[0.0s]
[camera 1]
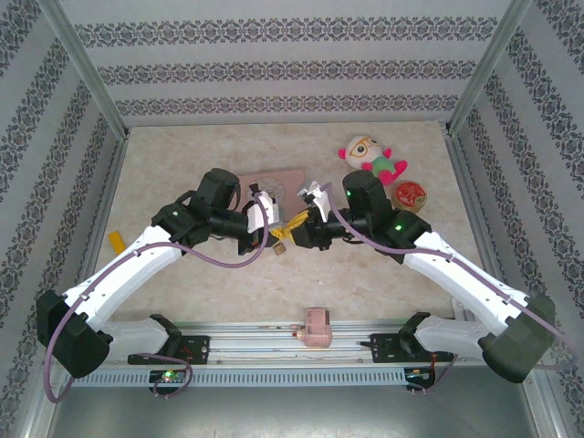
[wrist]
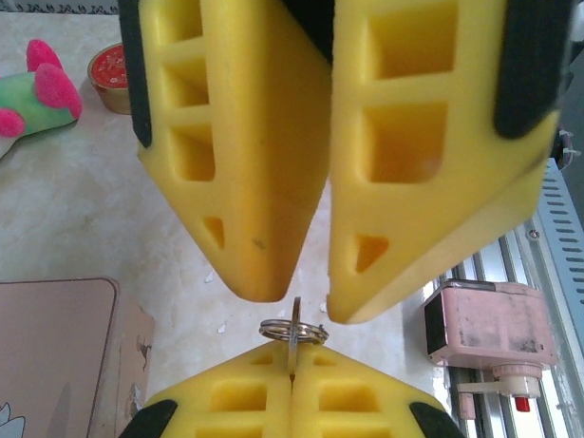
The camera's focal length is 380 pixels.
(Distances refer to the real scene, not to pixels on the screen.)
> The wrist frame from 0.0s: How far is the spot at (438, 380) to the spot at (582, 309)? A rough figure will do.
approximately 0.15 meters
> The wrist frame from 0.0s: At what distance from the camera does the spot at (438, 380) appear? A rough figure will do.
approximately 0.31 meters
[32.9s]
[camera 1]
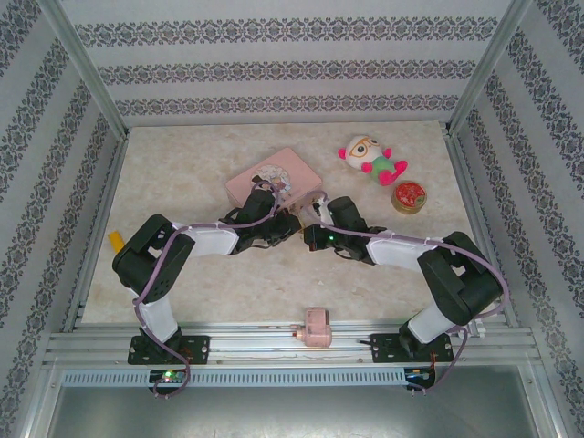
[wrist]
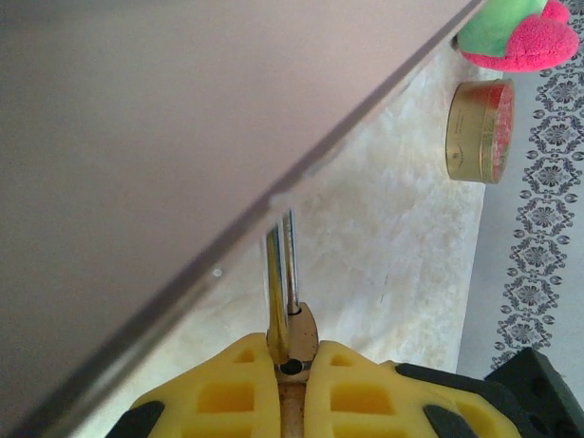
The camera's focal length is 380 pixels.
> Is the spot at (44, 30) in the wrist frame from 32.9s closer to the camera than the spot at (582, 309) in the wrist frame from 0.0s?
yes
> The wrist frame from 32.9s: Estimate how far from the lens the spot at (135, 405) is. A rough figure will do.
approximately 0.06 meters
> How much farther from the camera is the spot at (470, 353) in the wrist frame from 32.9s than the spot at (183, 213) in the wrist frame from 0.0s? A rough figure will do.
0.53 meters
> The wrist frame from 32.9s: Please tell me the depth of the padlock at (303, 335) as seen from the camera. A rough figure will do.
approximately 0.09 meters
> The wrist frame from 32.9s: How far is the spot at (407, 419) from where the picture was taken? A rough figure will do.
approximately 0.06 meters
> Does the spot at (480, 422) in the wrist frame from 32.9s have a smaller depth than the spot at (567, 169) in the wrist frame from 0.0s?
yes
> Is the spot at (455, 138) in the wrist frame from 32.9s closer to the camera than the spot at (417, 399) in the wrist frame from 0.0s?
no
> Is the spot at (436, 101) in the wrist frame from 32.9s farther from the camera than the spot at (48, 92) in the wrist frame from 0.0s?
no
